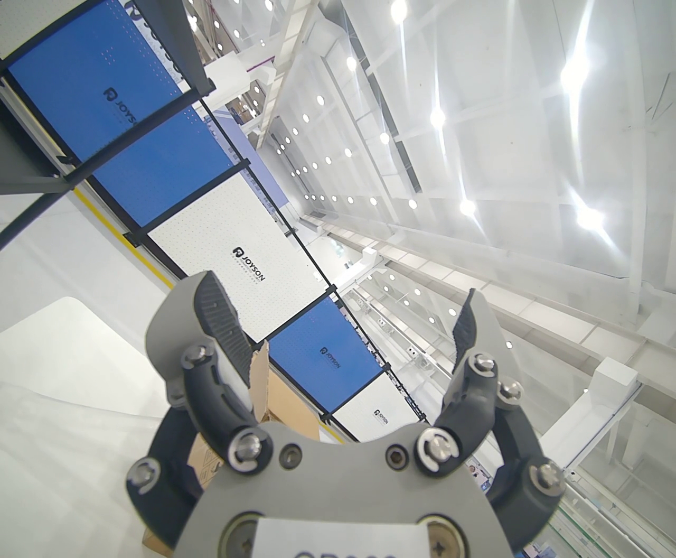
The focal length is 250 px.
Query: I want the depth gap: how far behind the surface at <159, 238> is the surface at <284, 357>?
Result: Just about 82 centimeters.
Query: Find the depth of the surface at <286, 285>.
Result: Somewhere near 265 centimeters.
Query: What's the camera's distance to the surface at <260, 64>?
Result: Roughly 1081 centimeters.
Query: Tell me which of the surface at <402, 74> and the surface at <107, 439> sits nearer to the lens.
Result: Looks like the surface at <107, 439>.
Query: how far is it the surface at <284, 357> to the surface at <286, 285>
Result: 89 centimeters
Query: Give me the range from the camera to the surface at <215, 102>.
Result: Roughly 991 centimeters.
